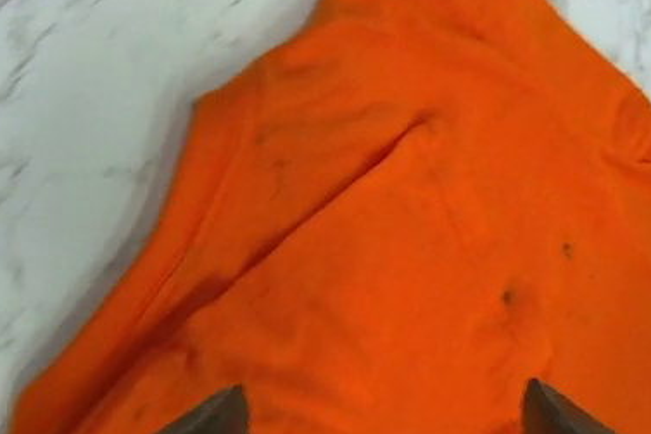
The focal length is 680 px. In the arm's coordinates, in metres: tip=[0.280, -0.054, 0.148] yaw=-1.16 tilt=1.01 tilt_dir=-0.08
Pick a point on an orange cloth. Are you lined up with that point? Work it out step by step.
Orange cloth: pixel (427, 215)
Spot straight below the gripper: (183, 355)
Gap right in the image ≈ 0.117 m
Gap up in the image ≈ 0.059 m
Image right, in the arm's axes = (cos(yaw), sin(yaw)) = (cos(-1.16), sin(-1.16)) = (0.399, -0.917)
Image up, in the arm's axes = (-sin(yaw), cos(yaw)) = (0.917, 0.399)
Move = gap right × image right + gap up × image up = 0.117 × (0.399, -0.917) + 0.059 × (0.917, 0.399) = (0.101, -0.084) m
Goal = tip + move = (0.280, -0.054) + (0.101, -0.084) = (0.381, -0.138) m
Distance to move = √(0.101² + (-0.084)²) = 0.131 m
Lined up (within 0.02 m)? 0.131 ≥ 0.02, so no
